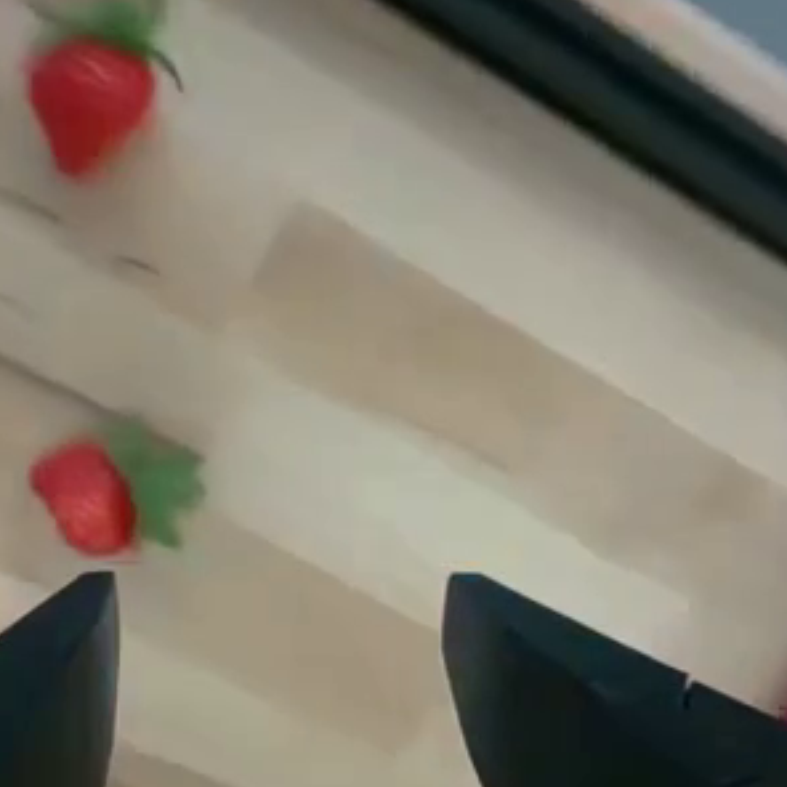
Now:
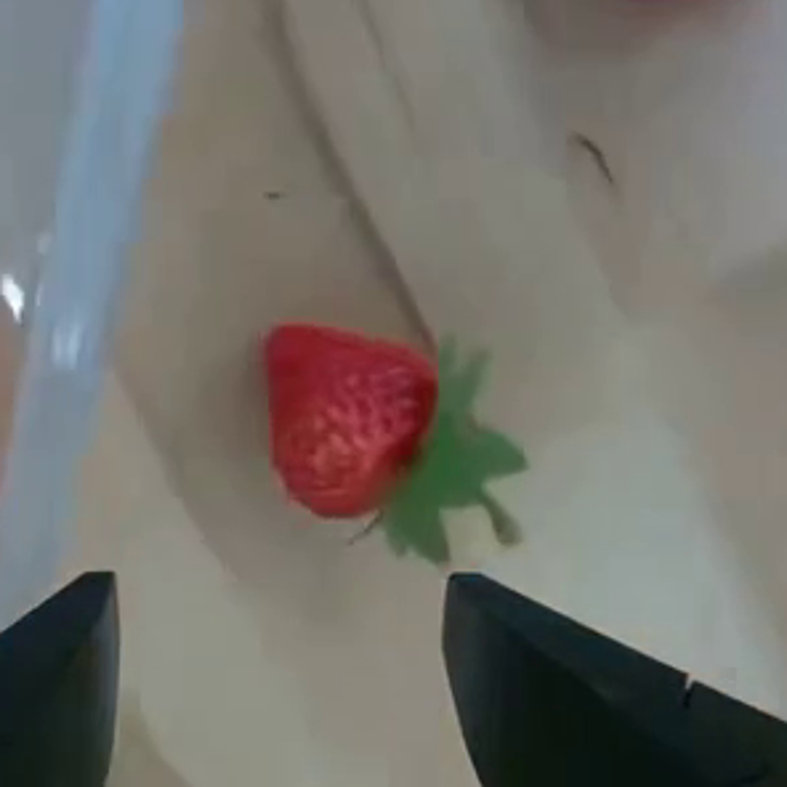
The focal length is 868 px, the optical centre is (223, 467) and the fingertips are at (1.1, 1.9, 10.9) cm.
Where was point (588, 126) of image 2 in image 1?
[120, 250]
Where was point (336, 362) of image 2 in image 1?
[58, 471]
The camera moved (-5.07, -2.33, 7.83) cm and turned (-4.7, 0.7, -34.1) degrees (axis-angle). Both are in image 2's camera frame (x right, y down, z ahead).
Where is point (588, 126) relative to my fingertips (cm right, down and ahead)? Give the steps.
In image 1: (120, 250)
Lens distortion: small
With the camera's turn undone = (120, 250) rotated by (4.7, -0.7, 34.1) degrees = (271, 152)
Shift in x = 271 - 588 = -317 px
Pixels from centre = 271 - 223 = 48 px
Depth = (focal length * move right - pixels from centre * move ahead) / shift = (868 * (-5.07) - 48 * 7.83) / (-317) = (-4400.76 - 375.84) / (-317) = -4776.6 / (-317) = 15.1 cm
Right of the camera = (x - centre x) * depth / focal length = (588 - 223) * 15.1 / 868 = 6.3 cm
Down from the camera = (y - centre y) * depth / focal length = (126 - 467) * 15.1 / 868 = -5.9 cm
Offset = (right, down, depth) - fingertips = (6.3, -5.9, 15.1) - (1.1, 1.9, 10.9) = (5.2, -7.8, 4.2) cm
Between the fingers? no
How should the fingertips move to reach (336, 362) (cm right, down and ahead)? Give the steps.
In image 1: (58, 471)
Lens distortion: small
With the camera's turn undone = (58, 471) rotated by (4.7, -0.7, 34.1) degrees = (93, 306)
Shift in x = 93 - 336 = -243 px
Pixels from centre = 93 - 223 = -130 px
Depth = (focal length * move right - pixels from centre * move ahead) / shift = (868 * (-5.07) - (-130) * 7.83) / (-243) = (-4400.76 - (-1017.9)) / (-243) = -3382.86 / (-243) = 13.9 cm
Right of the camera = (x - centre x) * depth / focal length = (336 - 223) * 13.9 / 868 = 1.8 cm
Down from the camera = (y - centre y) * depth / focal length = (362 - 467) * 13.9 / 868 = -1.7 cm
Offset = (right, down, depth) - fingertips = (1.8, -1.7, 13.9) - (1.1, 1.9, 10.9) = (0.7, -3.6, 3.0) cm
Between the fingers? no
